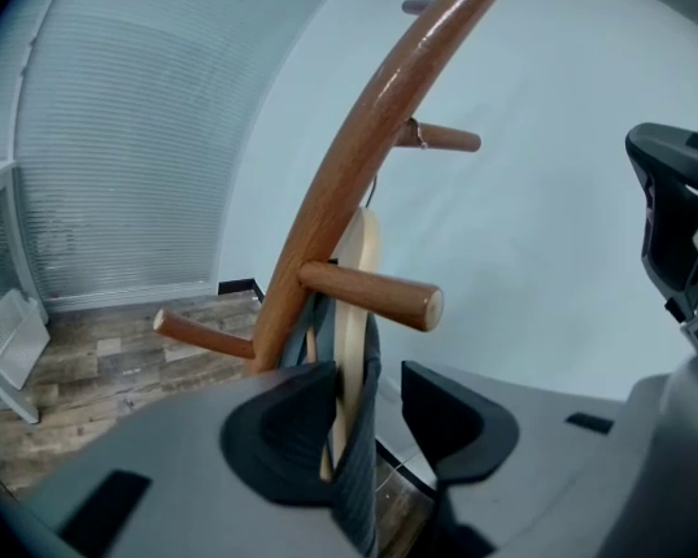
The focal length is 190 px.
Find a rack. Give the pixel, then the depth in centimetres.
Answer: (344, 171), 7.7 centimeters
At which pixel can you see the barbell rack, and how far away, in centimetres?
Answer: Barbell rack not found.
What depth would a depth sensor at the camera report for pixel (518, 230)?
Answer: About 36.4 centimeters.
